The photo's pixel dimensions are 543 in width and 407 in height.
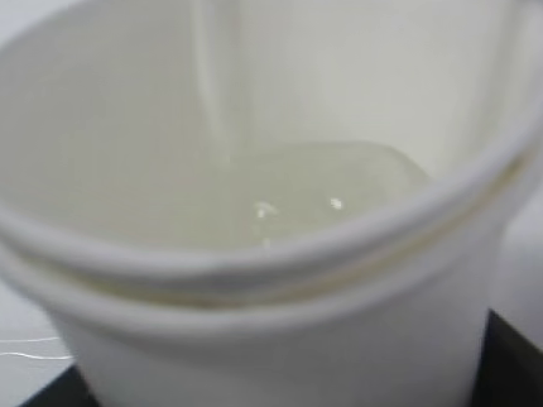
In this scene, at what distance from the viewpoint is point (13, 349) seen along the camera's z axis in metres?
0.192

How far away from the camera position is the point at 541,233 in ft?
0.604

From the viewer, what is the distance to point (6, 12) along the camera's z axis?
1.016 ft

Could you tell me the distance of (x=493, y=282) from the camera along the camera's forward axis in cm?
17.6

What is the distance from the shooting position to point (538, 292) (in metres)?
0.173

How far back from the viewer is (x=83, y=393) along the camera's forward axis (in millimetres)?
88

